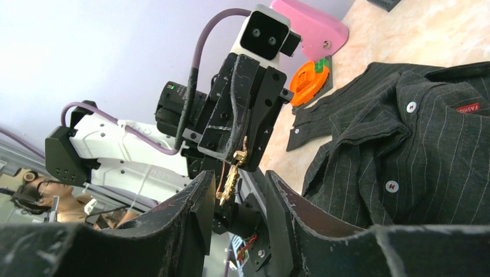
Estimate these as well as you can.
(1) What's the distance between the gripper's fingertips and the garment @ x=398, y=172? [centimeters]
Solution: 17.3 centimeters
